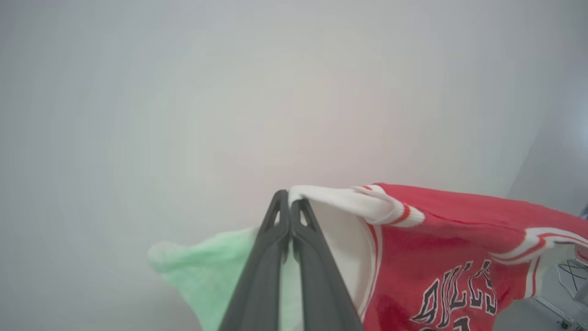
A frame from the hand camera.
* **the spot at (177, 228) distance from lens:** 226 mm
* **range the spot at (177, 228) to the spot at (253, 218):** 76 mm
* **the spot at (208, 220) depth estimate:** 228 mm
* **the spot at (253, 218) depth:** 237 mm
